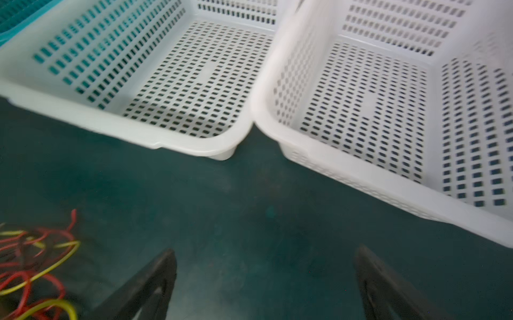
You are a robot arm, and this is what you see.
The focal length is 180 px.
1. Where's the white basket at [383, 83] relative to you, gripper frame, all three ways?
0.202 m to the right, 0.051 m up and 0.256 m forward from the fingertips.
